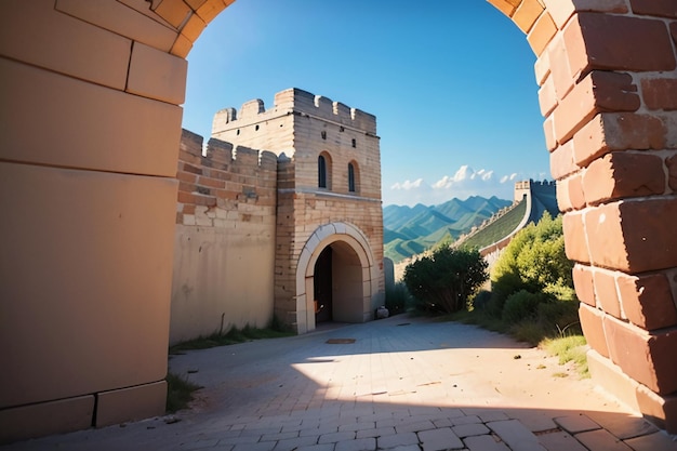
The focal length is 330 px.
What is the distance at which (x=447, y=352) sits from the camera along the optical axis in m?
4.46

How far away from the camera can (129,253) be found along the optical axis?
2061 millimetres

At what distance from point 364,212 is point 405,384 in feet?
26.7

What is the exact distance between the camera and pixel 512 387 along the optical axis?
2527 millimetres

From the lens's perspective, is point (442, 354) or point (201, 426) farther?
point (442, 354)

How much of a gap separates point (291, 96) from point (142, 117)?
7567mm

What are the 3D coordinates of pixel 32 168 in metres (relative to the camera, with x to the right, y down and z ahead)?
(-1.70, -0.32, 1.82)

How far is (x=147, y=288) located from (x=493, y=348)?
418 cm

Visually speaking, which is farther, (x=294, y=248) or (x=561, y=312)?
(x=294, y=248)

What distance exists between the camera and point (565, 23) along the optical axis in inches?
71.6

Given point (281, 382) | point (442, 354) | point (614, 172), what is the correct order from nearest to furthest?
point (614, 172)
point (281, 382)
point (442, 354)

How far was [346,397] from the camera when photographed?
282cm

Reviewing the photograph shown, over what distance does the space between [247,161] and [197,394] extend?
19.5 ft

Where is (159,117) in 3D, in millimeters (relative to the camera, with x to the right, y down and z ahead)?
(-1227, -741, 2242)

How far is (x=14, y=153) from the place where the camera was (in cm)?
176

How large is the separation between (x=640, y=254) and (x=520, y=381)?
167 cm

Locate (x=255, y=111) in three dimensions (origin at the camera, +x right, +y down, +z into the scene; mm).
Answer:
(-2520, -3459, 9961)

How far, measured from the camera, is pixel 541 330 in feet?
14.1

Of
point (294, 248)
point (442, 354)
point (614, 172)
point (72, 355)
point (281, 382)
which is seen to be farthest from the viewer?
point (294, 248)

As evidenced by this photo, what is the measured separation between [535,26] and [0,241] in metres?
3.35

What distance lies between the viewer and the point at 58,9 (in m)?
1.89

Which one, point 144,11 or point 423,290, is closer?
point 144,11

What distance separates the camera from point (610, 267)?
5.30ft
